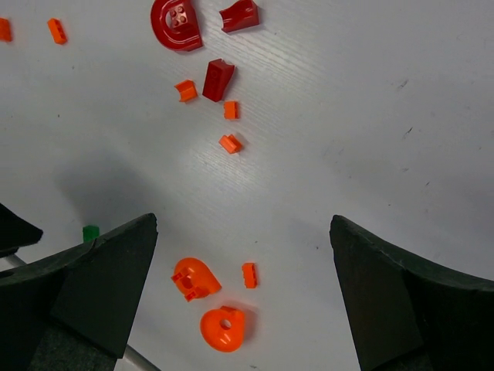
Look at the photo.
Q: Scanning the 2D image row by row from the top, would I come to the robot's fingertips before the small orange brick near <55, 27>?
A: no
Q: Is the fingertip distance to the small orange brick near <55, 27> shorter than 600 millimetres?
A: yes
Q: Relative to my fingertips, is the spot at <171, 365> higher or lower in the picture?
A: lower
